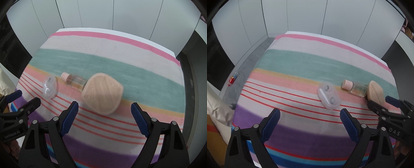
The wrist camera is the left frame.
Q: farther from camera: the point at column 168, row 57 or the beige quilted compact at pixel column 102, row 92? Tell me briefly.
A: I think the point at column 168, row 57.
Q: Say the depth of the point at column 113, row 16. Tell me briefly.
A: Somewhere near 681 millimeters.
Q: How far are the point at column 87, row 147 and the beige quilted compact at pixel column 102, row 92 from each other? Tell me briefly.
A: Roughly 111 millimeters.
Q: Give me the range from the camera to the point at column 91, row 37. Tell me briefly.
A: That's 237 millimeters.
Q: I need to know which is nearer the camera, the point at column 129, row 78 or the point at column 87, row 147. Tell me briefly.
A: Going with the point at column 87, row 147.
